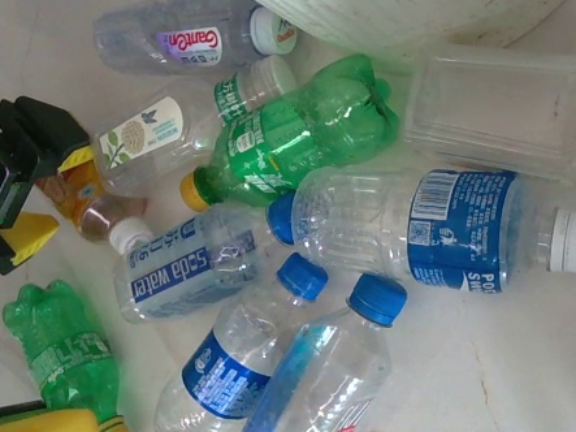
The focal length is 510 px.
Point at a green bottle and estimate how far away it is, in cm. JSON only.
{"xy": [336, 121], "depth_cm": 29.5}
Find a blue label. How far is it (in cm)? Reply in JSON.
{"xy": [221, 384], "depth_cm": 32.3}
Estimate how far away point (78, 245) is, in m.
0.49
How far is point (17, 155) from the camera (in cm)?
35.3
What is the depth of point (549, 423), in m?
0.28
